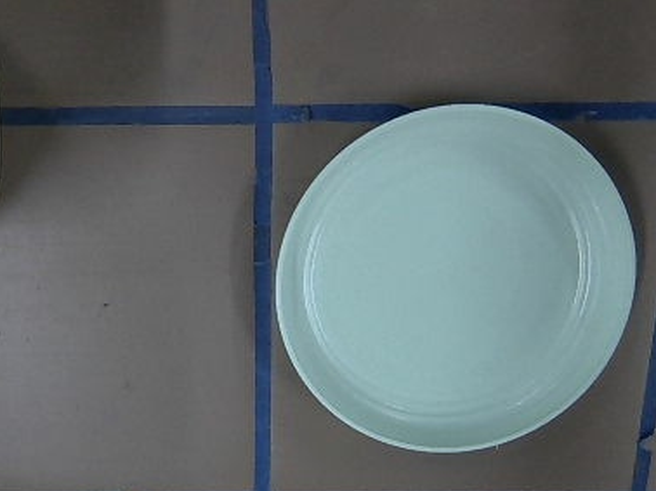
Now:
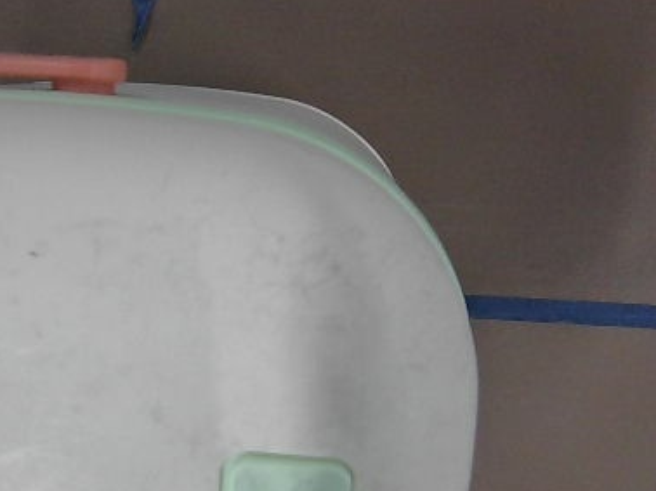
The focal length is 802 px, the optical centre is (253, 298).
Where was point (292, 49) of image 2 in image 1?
out of view
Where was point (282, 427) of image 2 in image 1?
out of view
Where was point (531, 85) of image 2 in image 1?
out of view
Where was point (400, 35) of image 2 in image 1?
out of view
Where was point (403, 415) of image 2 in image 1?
out of view
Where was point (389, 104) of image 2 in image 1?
out of view
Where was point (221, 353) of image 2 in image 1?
out of view
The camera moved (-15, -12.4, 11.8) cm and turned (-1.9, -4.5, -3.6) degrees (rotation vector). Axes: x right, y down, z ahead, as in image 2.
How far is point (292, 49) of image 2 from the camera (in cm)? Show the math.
In image 1: out of view, so can't triangulate
Estimated depth ≈ 30.8 cm
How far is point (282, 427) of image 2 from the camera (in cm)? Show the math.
In image 1: out of view, so can't triangulate
Estimated depth ≈ 15.3 cm
